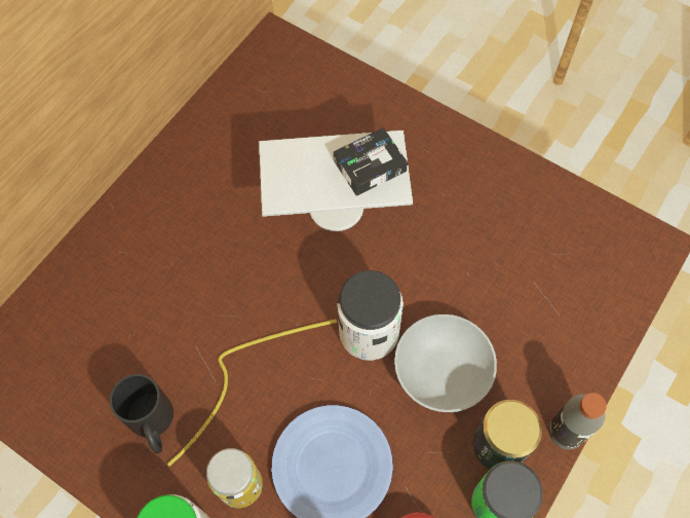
- Give me the depth of the jar located at (370, 315).
- 105cm
- Is it more than 50cm from the camera to the box located at (370, 161)?
- yes
- Distance, the box located at (370, 161) to the jar located at (370, 315)?
- 23cm
